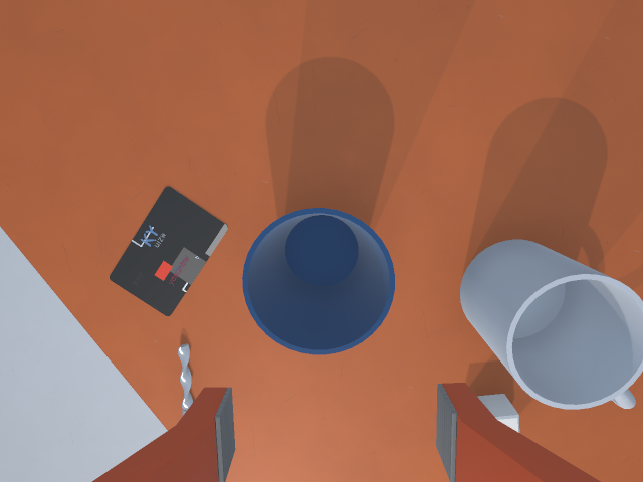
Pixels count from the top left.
Operator check: the mug at pixel (560, 328) left or right of TCP? Format: JSON
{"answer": "right"}
Operator check: the card at pixel (168, 251) left or right of TCP? Format: JSON
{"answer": "left"}
Operator check: the drill bit at pixel (185, 377) left or right of TCP? Format: JSON
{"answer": "left"}
Operator check: the spot at (248, 135) left or right of TCP? Format: JSON
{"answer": "left"}
Operator check: the spot at (56, 215) left or right of TCP? Format: JSON
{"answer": "left"}
